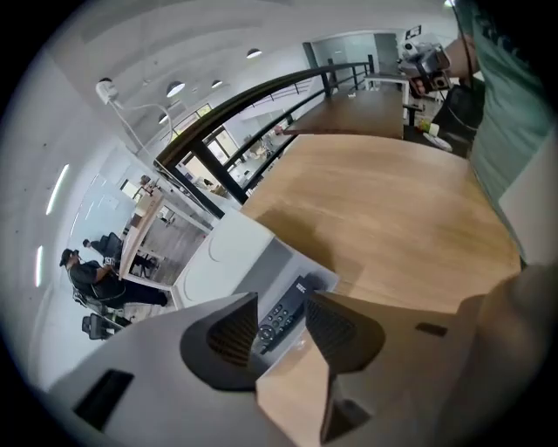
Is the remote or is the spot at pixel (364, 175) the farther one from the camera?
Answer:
The spot at pixel (364, 175)
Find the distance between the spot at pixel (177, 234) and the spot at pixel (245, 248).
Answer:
279.4 centimetres
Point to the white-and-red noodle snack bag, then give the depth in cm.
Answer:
This image doesn't seem to have a white-and-red noodle snack bag in it.
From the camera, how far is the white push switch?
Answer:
I don't see the white push switch anywhere in the frame.
